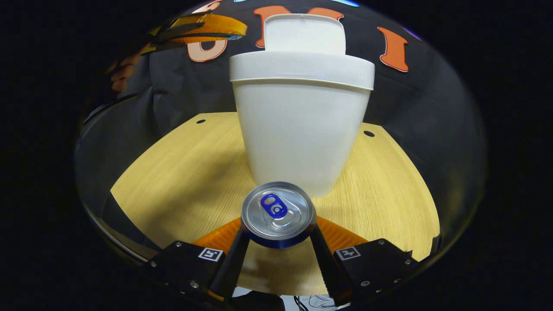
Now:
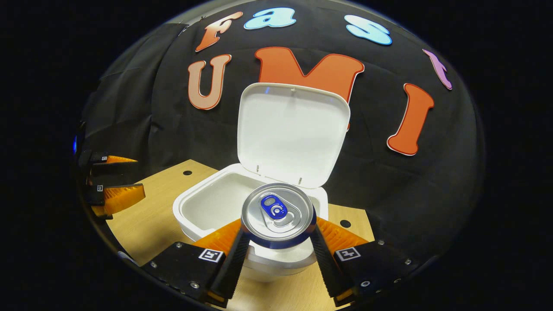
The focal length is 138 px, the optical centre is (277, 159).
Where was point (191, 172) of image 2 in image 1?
[204, 120]
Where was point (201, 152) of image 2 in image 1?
[211, 100]
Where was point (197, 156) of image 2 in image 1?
[207, 105]
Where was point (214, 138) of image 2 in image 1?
[225, 79]
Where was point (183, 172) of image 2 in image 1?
[196, 122]
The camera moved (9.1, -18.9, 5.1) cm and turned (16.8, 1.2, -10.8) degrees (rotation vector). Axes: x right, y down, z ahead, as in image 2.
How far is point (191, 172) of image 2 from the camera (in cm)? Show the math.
In image 1: (204, 120)
Lens distortion: too large to triangulate
Estimated depth ≈ 64.8 cm
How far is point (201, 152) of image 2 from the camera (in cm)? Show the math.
In image 1: (211, 100)
Lens distortion: too large to triangulate
Estimated depth ≈ 65.6 cm
